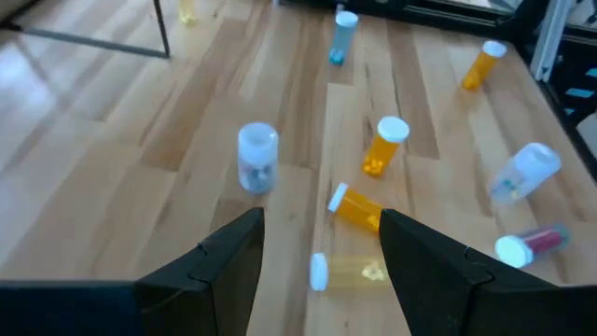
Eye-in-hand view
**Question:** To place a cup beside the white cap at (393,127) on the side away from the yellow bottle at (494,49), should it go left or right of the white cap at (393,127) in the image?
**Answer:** left

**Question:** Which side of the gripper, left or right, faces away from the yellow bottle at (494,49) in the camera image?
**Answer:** left

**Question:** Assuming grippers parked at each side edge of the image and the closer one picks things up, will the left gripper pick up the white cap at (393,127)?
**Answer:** no

